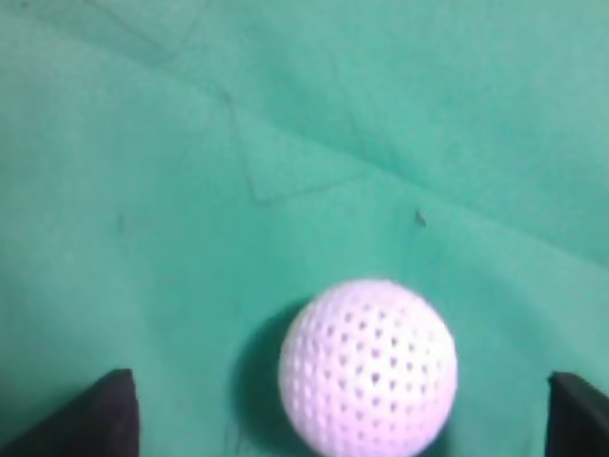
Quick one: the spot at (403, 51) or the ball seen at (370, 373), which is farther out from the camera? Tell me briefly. My answer is the spot at (403, 51).
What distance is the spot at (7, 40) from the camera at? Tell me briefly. Close to 18.8 cm.
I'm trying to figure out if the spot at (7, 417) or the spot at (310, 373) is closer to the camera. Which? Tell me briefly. The spot at (310, 373), by the look of it.
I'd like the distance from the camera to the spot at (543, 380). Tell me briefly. It's roughly 16.6 cm from the lens.
